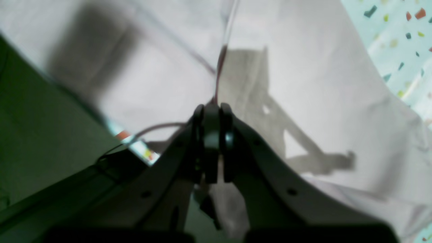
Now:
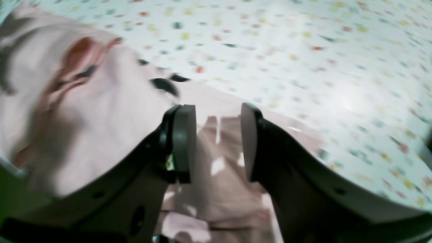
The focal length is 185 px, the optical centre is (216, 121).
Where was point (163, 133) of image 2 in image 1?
on the gripper
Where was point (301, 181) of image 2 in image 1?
on the gripper
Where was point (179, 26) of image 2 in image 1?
out of view
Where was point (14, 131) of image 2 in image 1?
[59, 33]
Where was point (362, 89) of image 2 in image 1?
out of view
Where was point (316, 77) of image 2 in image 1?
out of view
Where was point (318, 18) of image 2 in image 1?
out of view
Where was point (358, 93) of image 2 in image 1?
out of view
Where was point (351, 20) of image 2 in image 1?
out of view
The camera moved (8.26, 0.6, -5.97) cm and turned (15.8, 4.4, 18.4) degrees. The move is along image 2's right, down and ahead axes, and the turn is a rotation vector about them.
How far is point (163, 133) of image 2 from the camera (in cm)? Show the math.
In image 1: it moves with the camera, so can't triangulate
Depth ≈ 8.7 cm
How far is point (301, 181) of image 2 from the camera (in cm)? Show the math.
In image 1: it moves with the camera, so can't triangulate
Depth ≈ 6.2 cm
